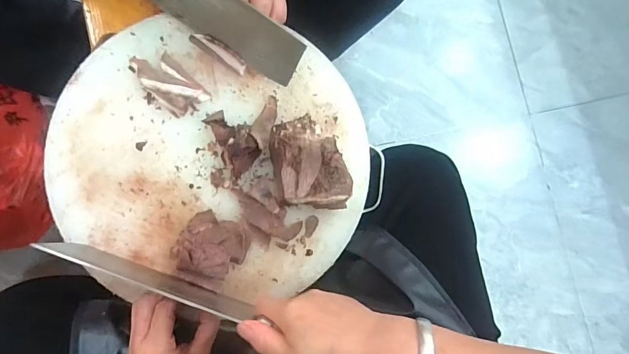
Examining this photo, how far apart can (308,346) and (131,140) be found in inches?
11.94

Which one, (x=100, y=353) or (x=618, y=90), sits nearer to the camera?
(x=100, y=353)

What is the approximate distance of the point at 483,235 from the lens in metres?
0.939

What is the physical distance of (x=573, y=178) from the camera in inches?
37.82

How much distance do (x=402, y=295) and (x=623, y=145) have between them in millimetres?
933

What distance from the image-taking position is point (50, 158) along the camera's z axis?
1.384 ft

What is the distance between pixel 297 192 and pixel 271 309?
0.142 m

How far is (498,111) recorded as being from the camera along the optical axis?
98.5 centimetres

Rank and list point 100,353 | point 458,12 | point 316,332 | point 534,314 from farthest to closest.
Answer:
point 458,12, point 534,314, point 100,353, point 316,332

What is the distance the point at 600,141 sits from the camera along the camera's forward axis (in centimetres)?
98.5

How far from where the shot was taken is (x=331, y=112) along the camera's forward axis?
47.3 cm

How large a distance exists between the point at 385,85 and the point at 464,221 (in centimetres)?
57.0

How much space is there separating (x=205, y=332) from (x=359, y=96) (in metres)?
0.713

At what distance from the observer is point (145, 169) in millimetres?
435

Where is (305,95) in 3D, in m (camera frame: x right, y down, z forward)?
(-0.012, -0.099, 0.473)

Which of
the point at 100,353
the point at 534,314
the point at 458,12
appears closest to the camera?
the point at 100,353

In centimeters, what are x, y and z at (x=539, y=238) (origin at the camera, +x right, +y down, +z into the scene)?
(54.4, 14.8, 94.0)

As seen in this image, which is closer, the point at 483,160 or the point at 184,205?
the point at 184,205

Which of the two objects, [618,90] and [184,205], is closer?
[184,205]

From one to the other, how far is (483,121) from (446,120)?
9.4 centimetres

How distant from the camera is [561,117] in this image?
3.207 feet

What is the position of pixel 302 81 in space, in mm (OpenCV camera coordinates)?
(-15, -117, 475)

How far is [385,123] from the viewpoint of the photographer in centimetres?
96.8
